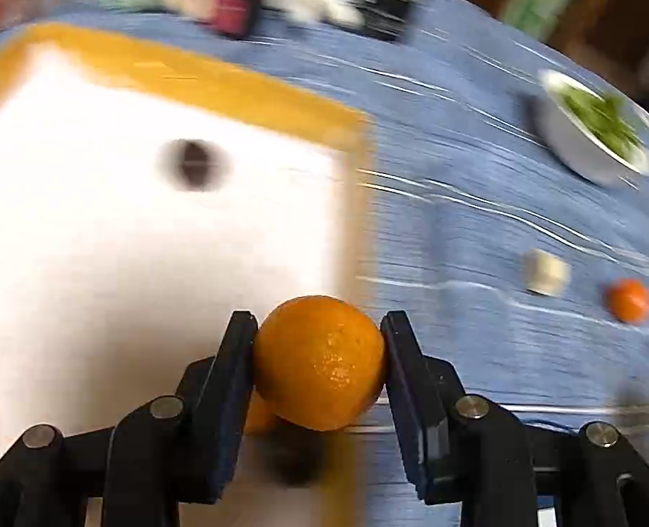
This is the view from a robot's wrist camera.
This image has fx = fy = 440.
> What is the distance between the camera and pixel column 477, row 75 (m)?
Estimated at 0.424 metres.
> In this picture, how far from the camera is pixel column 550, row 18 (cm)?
I'd estimate 111.2 centimetres.
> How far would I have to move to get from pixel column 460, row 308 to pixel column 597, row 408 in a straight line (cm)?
Looks like 11.9 centimetres.
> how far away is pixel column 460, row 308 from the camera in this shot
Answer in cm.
I'd say 23.5 centimetres.
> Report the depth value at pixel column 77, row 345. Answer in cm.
It's about 16.1 centimetres away.
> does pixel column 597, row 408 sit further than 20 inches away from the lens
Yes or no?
no
